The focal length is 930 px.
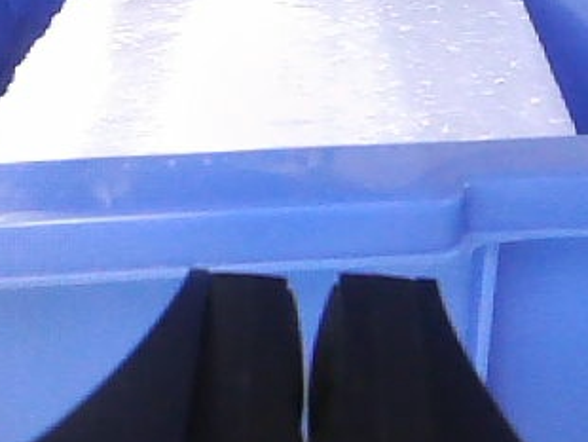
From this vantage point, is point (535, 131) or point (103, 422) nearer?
point (103, 422)

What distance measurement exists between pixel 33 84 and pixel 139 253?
26.0 centimetres

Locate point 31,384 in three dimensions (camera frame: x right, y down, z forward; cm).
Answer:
(-6.1, 3.8, 22.2)

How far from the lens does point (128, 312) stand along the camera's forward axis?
208mm

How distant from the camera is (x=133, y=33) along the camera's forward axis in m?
0.458

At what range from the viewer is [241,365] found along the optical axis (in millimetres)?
102

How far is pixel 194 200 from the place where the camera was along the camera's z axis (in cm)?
17.5

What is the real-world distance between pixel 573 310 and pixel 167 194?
0.328 ft

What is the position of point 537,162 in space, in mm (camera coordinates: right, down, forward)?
(48, -12, 184)

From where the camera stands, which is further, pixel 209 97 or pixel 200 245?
pixel 209 97

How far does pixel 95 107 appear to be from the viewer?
39.6 cm

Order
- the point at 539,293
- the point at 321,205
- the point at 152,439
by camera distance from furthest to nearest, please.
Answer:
1. the point at 539,293
2. the point at 321,205
3. the point at 152,439

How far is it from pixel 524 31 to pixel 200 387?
381 mm

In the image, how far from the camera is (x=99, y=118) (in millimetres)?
386

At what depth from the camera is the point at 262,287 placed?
0.371ft

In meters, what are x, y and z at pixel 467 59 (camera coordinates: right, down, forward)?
(0.079, -0.073, 0.421)

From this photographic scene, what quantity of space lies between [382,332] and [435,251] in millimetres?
78

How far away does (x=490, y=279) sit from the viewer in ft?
0.671

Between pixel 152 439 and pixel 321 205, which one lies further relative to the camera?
pixel 321 205

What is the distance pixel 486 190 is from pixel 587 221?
0.072 feet

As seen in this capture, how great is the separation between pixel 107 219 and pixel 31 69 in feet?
0.906

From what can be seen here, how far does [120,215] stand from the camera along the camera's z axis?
6.82 inches

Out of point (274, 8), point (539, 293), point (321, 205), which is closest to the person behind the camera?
point (321, 205)
